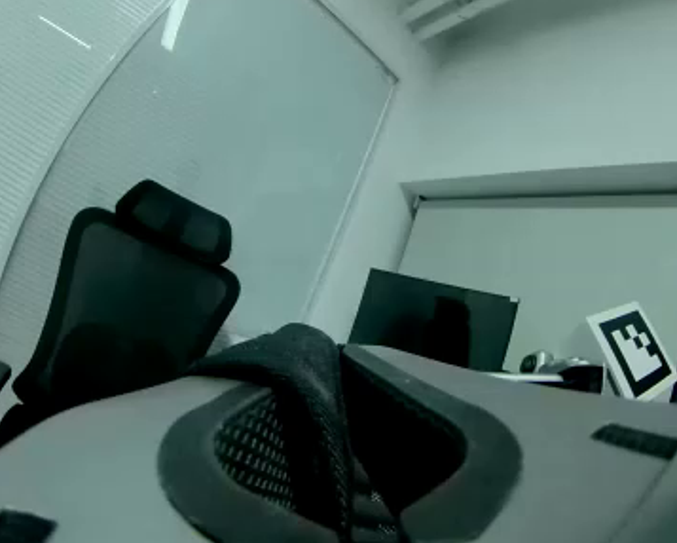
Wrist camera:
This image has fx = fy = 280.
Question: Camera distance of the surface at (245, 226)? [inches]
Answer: 44.6

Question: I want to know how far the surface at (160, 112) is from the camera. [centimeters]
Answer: 82.9

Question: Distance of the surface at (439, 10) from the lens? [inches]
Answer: 52.7

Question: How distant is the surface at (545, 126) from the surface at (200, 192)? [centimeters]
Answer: 156.1

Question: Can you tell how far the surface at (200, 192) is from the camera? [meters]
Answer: 0.990

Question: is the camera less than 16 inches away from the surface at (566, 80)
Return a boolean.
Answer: false

